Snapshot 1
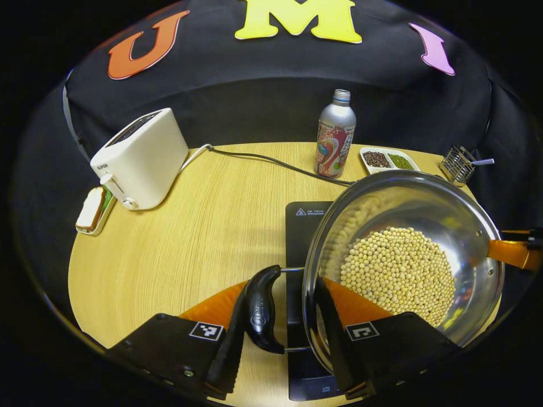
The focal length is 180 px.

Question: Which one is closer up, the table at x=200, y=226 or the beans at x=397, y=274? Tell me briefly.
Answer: The beans, it seems.

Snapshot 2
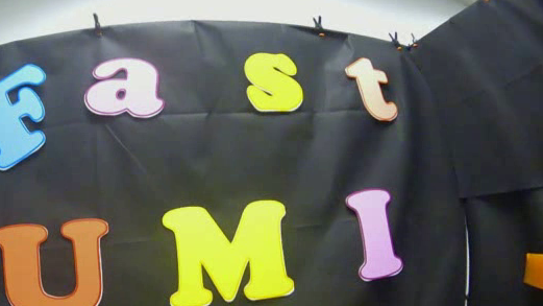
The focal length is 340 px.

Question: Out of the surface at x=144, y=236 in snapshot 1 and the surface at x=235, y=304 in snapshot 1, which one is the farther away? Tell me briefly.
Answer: The surface at x=144, y=236 in snapshot 1, by depth.

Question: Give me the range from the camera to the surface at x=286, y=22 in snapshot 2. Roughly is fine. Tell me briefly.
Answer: 1283 millimetres or so.

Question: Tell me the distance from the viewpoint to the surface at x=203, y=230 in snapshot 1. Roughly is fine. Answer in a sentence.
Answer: It's about 275 millimetres away.

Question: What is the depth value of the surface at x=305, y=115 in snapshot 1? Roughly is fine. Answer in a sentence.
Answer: I'd say 437 millimetres.

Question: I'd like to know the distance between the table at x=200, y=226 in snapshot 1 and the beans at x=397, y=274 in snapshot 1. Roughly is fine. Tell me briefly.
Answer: 287 millimetres

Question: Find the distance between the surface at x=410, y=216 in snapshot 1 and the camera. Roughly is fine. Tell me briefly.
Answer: Depth: 166 millimetres.

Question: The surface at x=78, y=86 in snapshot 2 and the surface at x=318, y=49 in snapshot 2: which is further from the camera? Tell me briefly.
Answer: Probably the surface at x=318, y=49 in snapshot 2.

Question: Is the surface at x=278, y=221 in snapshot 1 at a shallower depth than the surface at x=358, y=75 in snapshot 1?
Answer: yes

